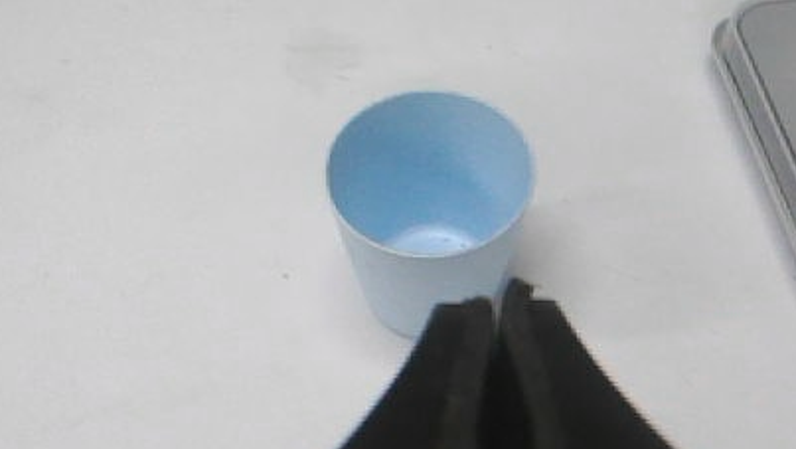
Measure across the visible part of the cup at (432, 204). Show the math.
Real span ≈ 7.4 cm
Edges: (344, 240), (531, 165)
Apparent span = √((531 − 344)² + (240 − 165)²) = 201 px
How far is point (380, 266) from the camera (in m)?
0.345
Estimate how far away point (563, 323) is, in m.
0.114
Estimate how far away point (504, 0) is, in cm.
52.0
